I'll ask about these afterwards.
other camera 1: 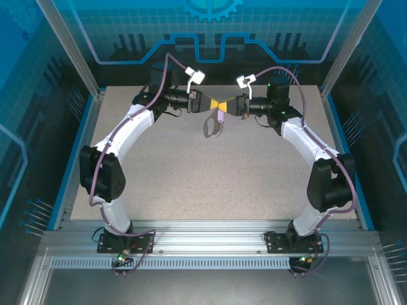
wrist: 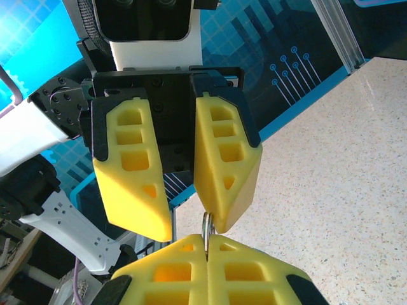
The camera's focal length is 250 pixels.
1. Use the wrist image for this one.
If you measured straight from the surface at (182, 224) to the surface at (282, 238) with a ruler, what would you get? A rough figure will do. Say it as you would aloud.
thirty-two centimetres
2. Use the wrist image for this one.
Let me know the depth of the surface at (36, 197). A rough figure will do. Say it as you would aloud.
thirty-nine centimetres
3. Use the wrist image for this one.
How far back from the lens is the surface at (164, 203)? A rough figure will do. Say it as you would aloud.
nine centimetres
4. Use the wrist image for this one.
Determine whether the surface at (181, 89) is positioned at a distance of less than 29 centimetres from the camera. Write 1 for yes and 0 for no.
1
